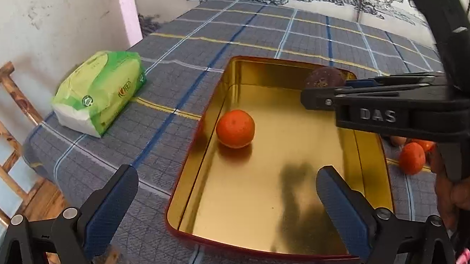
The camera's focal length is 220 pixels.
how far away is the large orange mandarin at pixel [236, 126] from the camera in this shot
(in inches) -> It's roughly 8.6 in from the lens.
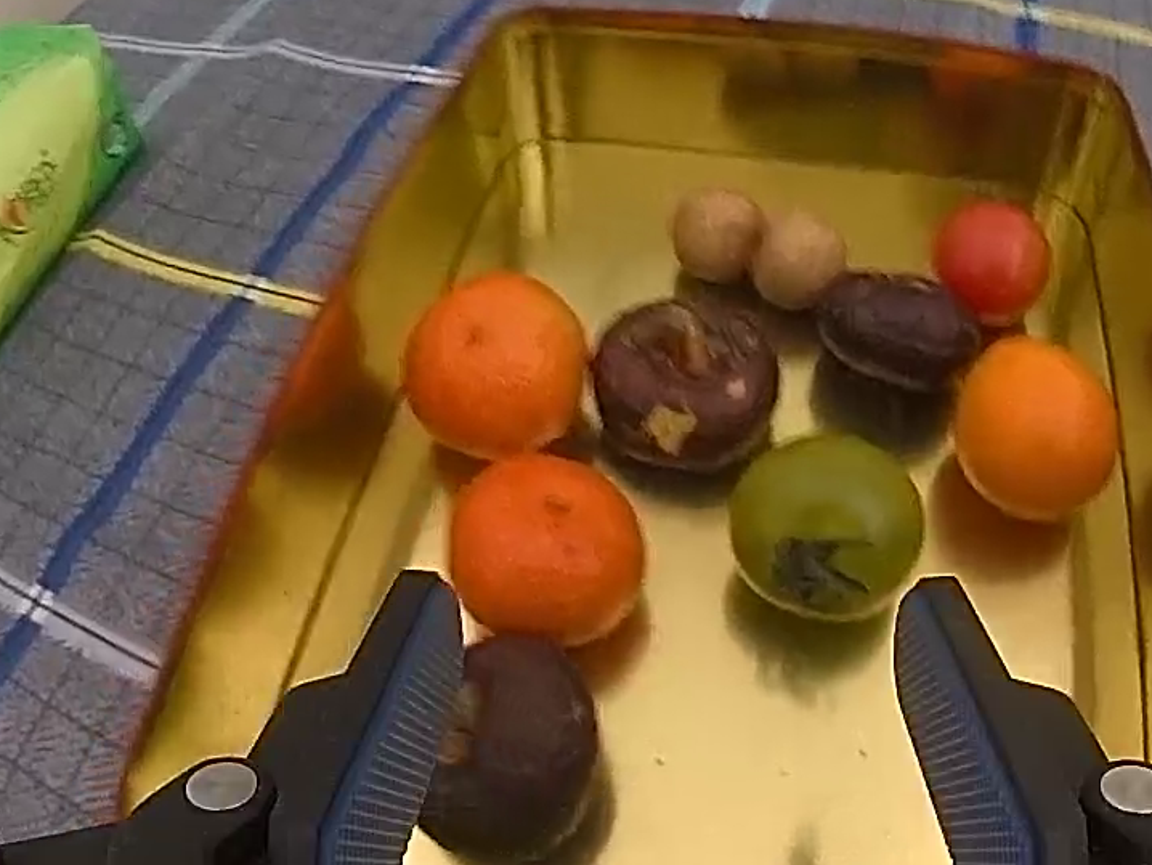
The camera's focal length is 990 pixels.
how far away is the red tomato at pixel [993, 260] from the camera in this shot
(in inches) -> It's roughly 9.2 in from the lens.
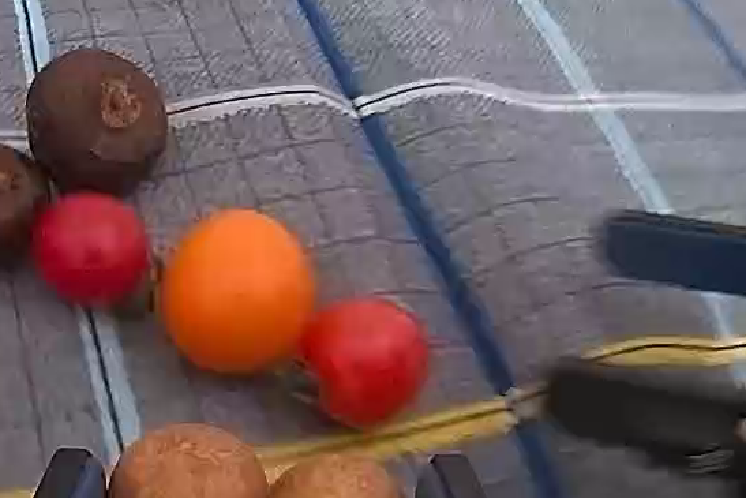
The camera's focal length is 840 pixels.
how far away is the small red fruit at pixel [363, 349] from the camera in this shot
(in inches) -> It's roughly 7.5 in from the lens.
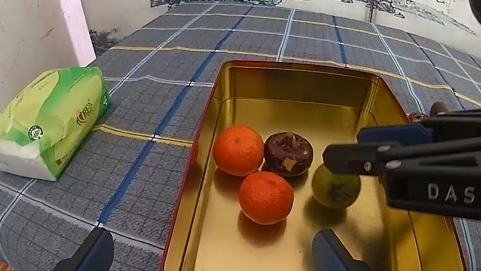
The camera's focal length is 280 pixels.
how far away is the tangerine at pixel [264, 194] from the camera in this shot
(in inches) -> It's roughly 6.9 in from the lens.
